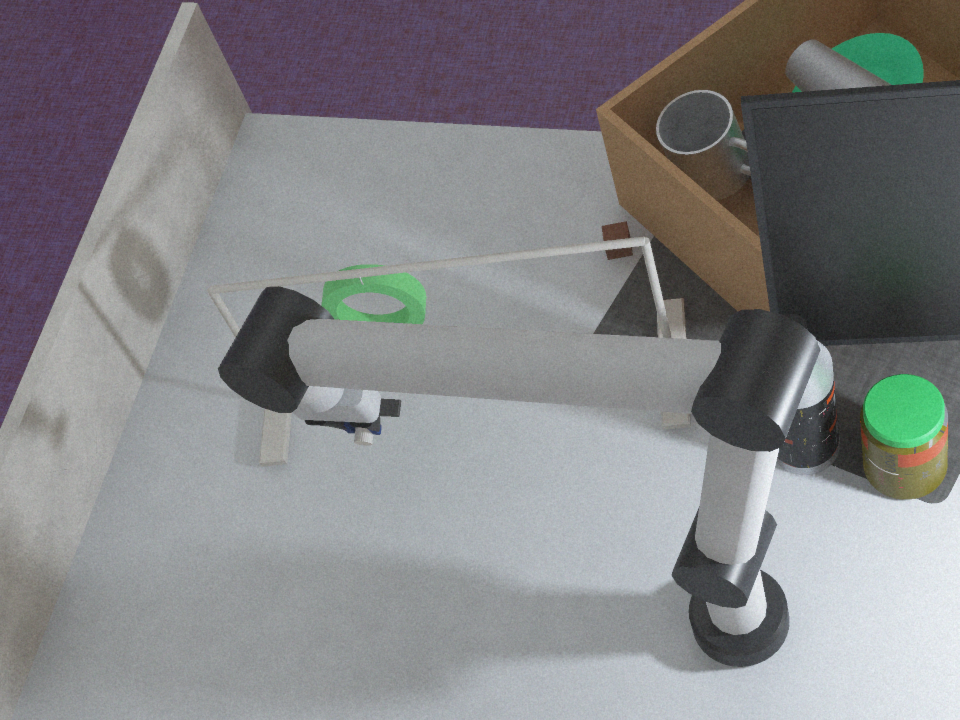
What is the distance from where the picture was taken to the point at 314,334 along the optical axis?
141.3 cm

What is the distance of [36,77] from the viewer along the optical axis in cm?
325.0

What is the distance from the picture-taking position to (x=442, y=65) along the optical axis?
3.044 metres

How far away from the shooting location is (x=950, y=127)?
1455 mm

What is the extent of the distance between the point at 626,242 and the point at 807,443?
27.0cm

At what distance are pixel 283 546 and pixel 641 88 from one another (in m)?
0.626

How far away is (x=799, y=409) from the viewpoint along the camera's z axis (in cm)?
167.3

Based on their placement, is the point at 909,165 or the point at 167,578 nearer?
the point at 909,165

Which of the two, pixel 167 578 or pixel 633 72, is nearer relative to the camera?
pixel 167 578

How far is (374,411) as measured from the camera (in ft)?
5.211

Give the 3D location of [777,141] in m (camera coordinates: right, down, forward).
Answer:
(0.254, -0.186, 1.489)

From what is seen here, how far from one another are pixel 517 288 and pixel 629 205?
0.159 m

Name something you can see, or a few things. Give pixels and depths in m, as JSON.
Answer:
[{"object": "mug", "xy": [699, 130], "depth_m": 1.948}, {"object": "block", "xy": [615, 234], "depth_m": 1.961}]

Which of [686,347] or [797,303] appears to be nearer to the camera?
[686,347]

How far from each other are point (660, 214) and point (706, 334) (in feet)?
0.466

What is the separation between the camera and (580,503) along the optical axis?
1822 millimetres

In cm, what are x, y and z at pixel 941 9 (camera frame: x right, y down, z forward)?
(51.4, -39.0, 194.4)

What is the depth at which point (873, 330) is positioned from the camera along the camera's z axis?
1722mm
